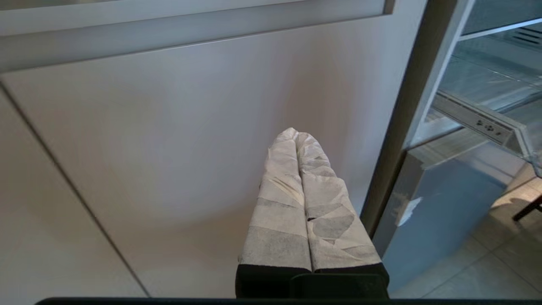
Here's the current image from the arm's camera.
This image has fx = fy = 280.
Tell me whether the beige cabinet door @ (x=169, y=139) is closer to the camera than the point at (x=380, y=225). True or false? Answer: true
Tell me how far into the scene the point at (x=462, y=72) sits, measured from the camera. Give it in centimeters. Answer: 60.2 cm
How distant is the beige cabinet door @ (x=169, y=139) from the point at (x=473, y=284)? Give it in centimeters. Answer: 142.2 cm
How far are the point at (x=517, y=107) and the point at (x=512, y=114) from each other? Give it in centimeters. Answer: 4.9 cm
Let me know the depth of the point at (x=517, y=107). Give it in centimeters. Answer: 74.1 cm
